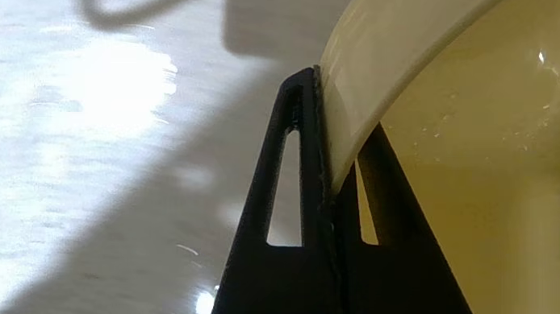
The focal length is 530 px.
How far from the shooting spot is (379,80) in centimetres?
9.2

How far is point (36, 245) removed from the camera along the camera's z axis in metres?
0.223

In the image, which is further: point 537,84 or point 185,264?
point 185,264

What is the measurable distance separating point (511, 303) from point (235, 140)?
0.111m

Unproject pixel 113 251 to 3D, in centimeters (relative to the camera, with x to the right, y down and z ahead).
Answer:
(-7.1, 4.0, 22.8)

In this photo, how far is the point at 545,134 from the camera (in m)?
0.170

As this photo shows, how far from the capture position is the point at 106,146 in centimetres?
20.7

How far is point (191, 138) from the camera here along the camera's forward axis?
0.209 meters

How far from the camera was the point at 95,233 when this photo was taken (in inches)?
8.79

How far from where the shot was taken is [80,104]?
198 mm

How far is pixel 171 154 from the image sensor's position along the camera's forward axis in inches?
8.32

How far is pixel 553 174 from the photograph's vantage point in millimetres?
171

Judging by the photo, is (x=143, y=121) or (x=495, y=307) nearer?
(x=495, y=307)

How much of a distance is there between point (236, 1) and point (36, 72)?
78mm

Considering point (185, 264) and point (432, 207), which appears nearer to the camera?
point (432, 207)

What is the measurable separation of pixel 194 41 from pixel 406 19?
0.378ft

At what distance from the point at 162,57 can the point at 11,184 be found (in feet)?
0.267

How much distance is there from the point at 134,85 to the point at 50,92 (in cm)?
3.1

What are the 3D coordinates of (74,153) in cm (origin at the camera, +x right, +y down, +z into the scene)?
(-8.0, -0.2, 20.7)

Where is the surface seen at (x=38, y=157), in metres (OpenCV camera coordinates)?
(-0.094, 0.000, 0.206)

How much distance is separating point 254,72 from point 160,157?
2.01 inches
